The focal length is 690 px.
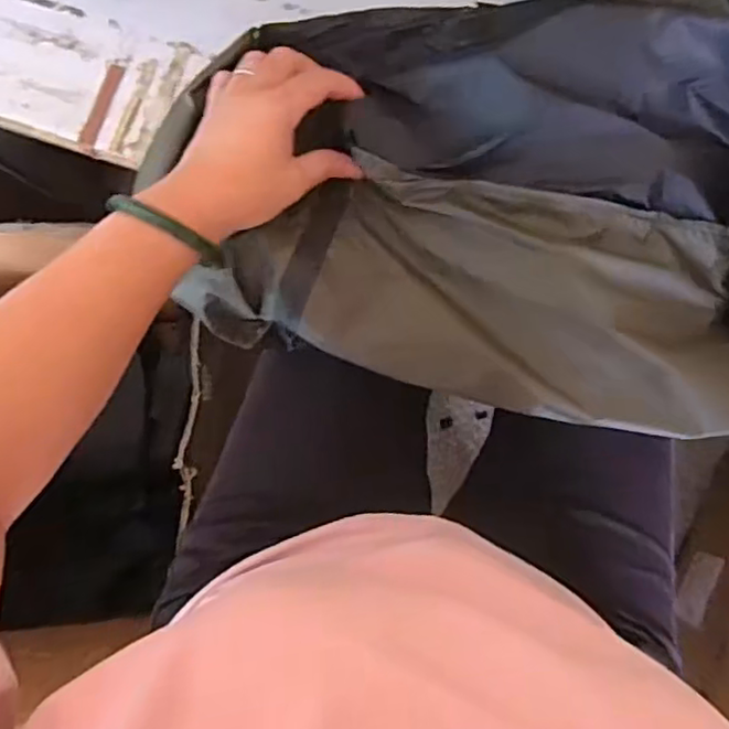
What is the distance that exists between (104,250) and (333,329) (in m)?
0.142

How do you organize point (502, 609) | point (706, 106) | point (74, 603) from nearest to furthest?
point (502, 609) < point (706, 106) < point (74, 603)

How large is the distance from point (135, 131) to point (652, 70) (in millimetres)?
344

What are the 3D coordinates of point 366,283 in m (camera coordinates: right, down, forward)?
(0.004, -0.055, 0.440)

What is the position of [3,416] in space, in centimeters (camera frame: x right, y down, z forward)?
(-16.3, 2.0, 33.9)

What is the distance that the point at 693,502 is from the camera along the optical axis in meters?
1.215

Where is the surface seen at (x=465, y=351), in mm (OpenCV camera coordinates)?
(68, -12, 436)

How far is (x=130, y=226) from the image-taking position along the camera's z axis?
0.390 meters

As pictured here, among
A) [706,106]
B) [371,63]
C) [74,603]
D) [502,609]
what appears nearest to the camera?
[502,609]

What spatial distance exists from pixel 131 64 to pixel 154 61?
1.6cm

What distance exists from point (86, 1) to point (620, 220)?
40.2 centimetres

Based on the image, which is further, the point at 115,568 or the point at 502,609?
the point at 115,568

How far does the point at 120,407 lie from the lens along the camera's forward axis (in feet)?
3.318

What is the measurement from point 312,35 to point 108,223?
18.6 centimetres

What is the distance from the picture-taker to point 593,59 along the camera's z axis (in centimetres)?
38.6

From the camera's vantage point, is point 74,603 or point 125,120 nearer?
point 125,120

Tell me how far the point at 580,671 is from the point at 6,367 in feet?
0.947

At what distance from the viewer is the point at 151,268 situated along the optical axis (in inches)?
15.56

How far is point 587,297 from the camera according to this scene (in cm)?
41.8

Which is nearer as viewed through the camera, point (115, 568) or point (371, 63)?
point (371, 63)

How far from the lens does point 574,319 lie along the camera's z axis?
0.426 meters

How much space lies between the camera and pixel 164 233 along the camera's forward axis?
397 millimetres

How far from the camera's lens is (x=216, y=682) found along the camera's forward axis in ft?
0.823
